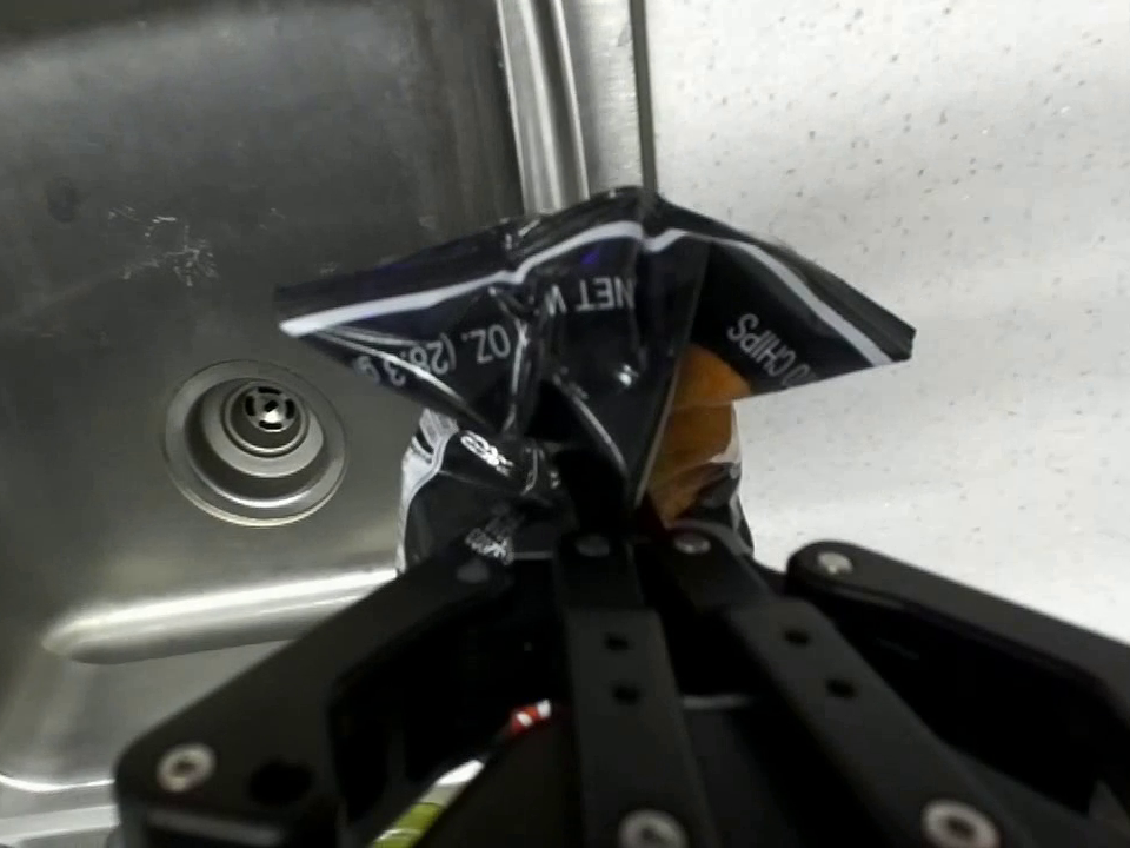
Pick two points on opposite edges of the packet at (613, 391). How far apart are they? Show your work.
True size ≈ 4.8 cm
Endpoints: (563, 211), (643, 495)
Size in the image = √((643 − 563)² + (495 − 211)²) = 295 px
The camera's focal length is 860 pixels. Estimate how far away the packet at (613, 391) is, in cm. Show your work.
Distance = focal length × true size / size in the image = 860 × 4.8 / 295 = 14.0 cm
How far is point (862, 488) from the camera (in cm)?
39.4
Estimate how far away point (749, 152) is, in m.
0.324
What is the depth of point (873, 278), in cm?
34.7
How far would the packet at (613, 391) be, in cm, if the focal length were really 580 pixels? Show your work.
Distance = focal length × true size / size in the image = 580 × 4.8 / 295 = 9.4 cm
